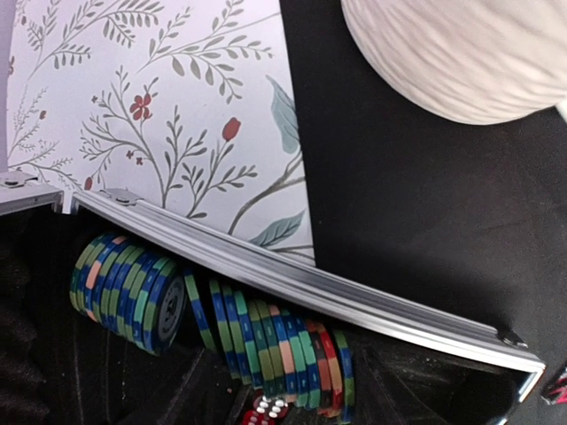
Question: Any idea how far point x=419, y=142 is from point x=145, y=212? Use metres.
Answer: 0.11 metres

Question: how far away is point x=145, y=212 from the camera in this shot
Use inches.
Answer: 5 inches

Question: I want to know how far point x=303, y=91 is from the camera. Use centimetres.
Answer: 11 centimetres

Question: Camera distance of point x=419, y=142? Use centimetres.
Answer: 11 centimetres

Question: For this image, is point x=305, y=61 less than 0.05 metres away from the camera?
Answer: No

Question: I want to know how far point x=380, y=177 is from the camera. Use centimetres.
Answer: 11 centimetres

